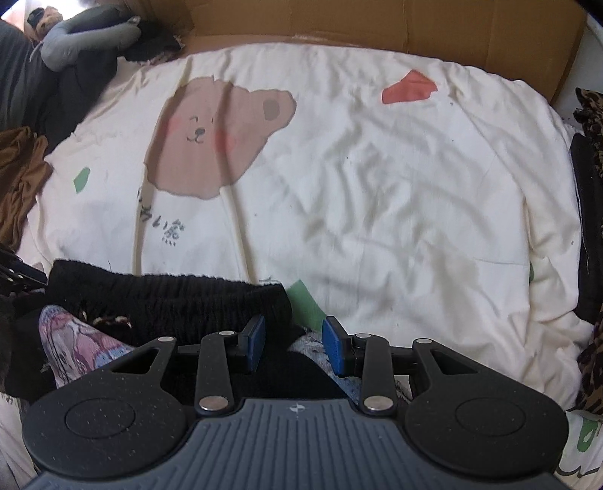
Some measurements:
Compute the norm of the vector from point (390, 186) to point (66, 206). Use cm.
Around 40.2 cm.
Estimate how far point (433, 153) lies from point (231, 235) in the physical scene. Use cm.
18.7 cm or so.
Next, the distance between point (261, 233) and point (424, 356). Use cm.
~16.1 cm
Would you say point (308, 195) lies more than 9 cm from where the camera is?
yes
From the camera's point of view, is point (261, 233) more than 50 cm away?
no
